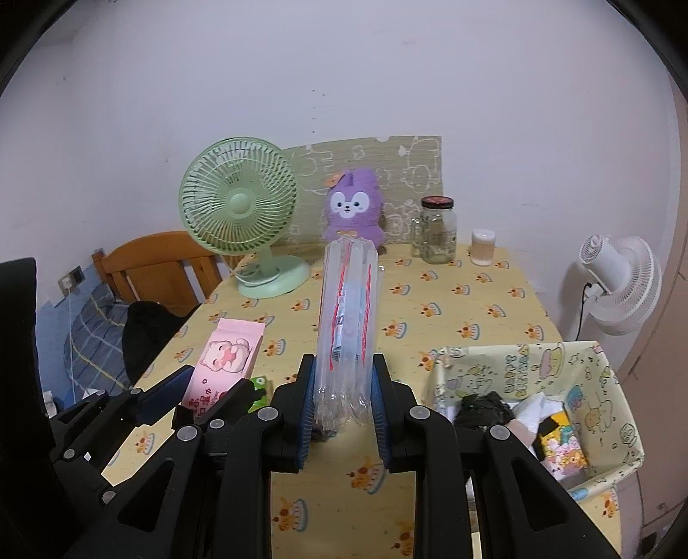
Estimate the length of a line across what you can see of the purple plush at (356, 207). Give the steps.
Actual size ~ 12.7 cm
Edge pixels: (325, 206), (381, 208)
Size in pixels = sqrt((381 - 325)**2 + (208 - 206)**2) = 56 px
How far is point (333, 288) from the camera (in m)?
0.128
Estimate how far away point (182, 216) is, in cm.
37.9
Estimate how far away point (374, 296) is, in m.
0.129
